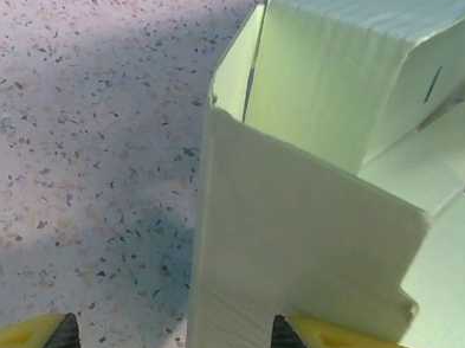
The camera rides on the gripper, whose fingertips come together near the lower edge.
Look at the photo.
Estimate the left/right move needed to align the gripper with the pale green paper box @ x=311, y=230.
0.9 inches to the right

